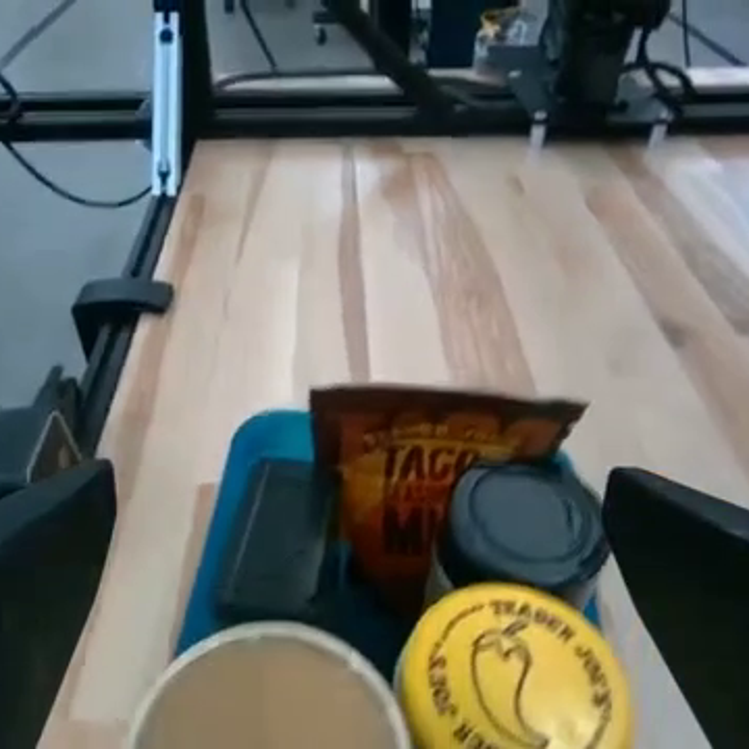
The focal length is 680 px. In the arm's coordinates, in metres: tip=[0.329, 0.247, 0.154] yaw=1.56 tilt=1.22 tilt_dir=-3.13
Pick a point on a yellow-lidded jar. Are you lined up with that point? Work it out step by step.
Yellow-lidded jar: at (512, 683)
Going straight down, the gripper lands at: (365, 659)
Offset right in the picture ~ 0.031 m
Offset up in the picture ~ -0.005 m
Picture right, in the arm's axes = (cos(yaw), sin(yaw)) = (cos(1.56), sin(1.56)) = (0.011, 1.000)
Picture up, in the arm's axes = (-sin(yaw), cos(yaw)) = (-1.000, 0.011)
Move = offset right * picture right + offset up * picture up = 0.031 * (0.011, 1.000) + (-0.005) * (-1.000, 0.011) = (0.005, 0.031) m
Goal = tip + move = (0.329, 0.247) + (0.005, 0.031) = (0.334, 0.278) m
Distance to move = sqrt(0.005**2 + 0.031**2) = 0.031 m
Lined up (within 0.02 m)? 0.031 >= 0.02, so no
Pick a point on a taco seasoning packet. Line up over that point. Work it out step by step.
Taco seasoning packet: at (400, 435)
Going straight down, the gripper lands at: (365, 659)
Offset right in the picture ~ 0.016 m
Offset up in the picture ~ 0.080 m
Picture right, in the arm's axes = (cos(yaw), sin(yaw)) = (cos(1.56), sin(1.56)) = (0.011, 1.000)
Picture up, in the arm's axes = (-sin(yaw), cos(yaw)) = (-1.000, 0.011)
Move = offset right * picture right + offset up * picture up = 0.016 * (0.011, 1.000) + 0.080 * (-1.000, 0.011) = (-0.080, 0.017) m
Goal = tip + move = (0.329, 0.247) + (-0.080, 0.017) = (0.249, 0.264) m
Distance to move = sqrt((-0.080)**2 + 0.017**2) = 0.082 m
Lined up already (within 0.02 m)? 0.082 >= 0.02, so no
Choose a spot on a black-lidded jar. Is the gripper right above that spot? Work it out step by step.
Black-lidded jar: at (521, 531)
Going straight down, the gripper lands at: (365, 659)
Offset right in the picture ~ 0.043 m
Offset up in the picture ~ 0.036 m
Picture right, in the arm's axes = (cos(yaw), sin(yaw)) = (cos(1.56), sin(1.56)) = (0.011, 1.000)
Picture up, in the arm's axes = (-sin(yaw), cos(yaw)) = (-1.000, 0.011)
Move = offset right * picture right + offset up * picture up = 0.043 * (0.011, 1.000) + 0.036 * (-1.000, 0.011) = (-0.036, 0.043) m
Goal = tip + move = (0.329, 0.247) + (-0.036, 0.043) = (0.293, 0.290) m
Distance to move = sqrt((-0.036)**2 + 0.043**2) = 0.056 m
Lined up (within 0.02 m)? 0.056 >= 0.02, so no
